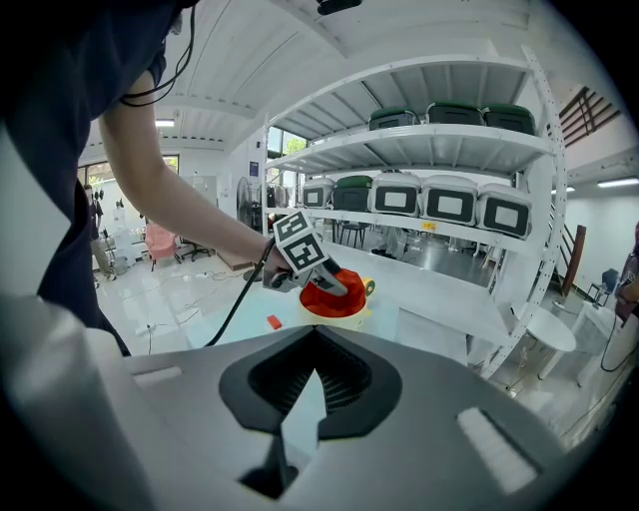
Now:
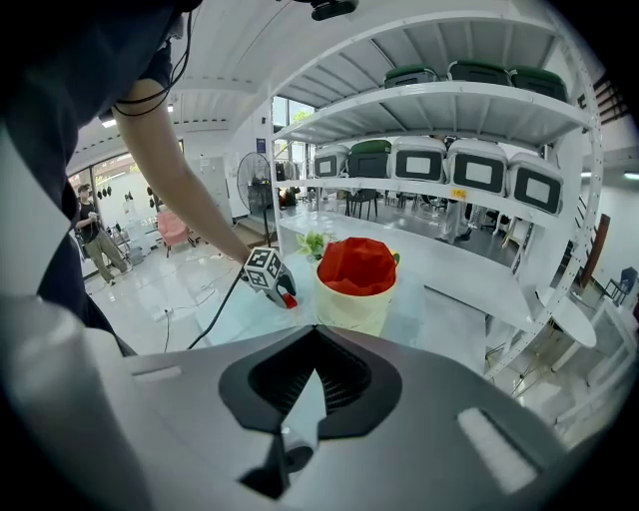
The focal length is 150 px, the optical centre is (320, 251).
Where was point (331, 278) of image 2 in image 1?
[313, 303]
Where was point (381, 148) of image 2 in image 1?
[363, 183]
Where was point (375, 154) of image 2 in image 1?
[358, 188]
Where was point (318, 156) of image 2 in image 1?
[306, 187]
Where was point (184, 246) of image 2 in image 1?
[169, 261]
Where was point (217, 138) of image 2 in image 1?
[212, 157]
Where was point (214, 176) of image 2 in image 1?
[205, 194]
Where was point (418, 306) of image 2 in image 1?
[393, 327]
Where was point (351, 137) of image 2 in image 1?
[338, 169]
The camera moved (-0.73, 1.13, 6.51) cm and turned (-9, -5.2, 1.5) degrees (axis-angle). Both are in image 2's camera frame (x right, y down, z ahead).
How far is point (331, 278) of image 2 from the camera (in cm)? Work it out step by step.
Match in image 1: (313, 303)
Lens distortion: small
With the camera's turn undone = (313, 303) rotated by (9, 5.2, -1.5) degrees = (328, 278)
Disparity in x = 328 - 331 = -3 px, too small to triangulate
Estimated depth ≈ 33.7 cm
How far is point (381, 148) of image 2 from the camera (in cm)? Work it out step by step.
Match in image 1: (363, 183)
Lens distortion: too large to triangulate
Estimated depth ≈ 73.7 cm
